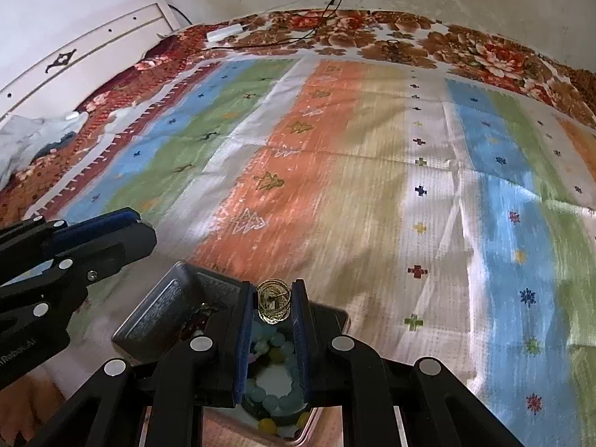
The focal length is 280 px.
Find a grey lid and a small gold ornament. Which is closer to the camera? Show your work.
Grey lid: pixel (161, 314), depth ≈ 20.3 cm
Small gold ornament: pixel (273, 302), depth ≈ 12.3 cm
Comparison: 12.3 < 20.3
Closer: small gold ornament
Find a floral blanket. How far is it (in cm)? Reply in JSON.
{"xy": [462, 43], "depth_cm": 61.6}
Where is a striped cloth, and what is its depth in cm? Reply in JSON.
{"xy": [370, 162], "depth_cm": 36.0}
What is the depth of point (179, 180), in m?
0.388
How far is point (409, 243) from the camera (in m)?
0.276
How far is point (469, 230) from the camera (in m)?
0.269
